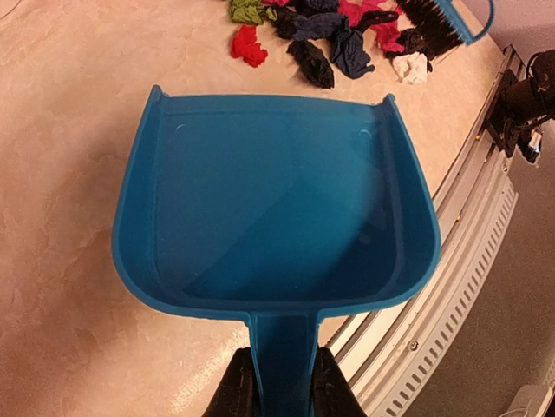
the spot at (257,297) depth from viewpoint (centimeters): 10.7
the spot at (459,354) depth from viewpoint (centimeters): 27.7
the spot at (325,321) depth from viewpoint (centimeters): 23.9
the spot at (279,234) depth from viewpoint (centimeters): 11.7
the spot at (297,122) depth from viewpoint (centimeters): 13.7
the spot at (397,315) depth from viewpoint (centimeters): 26.1
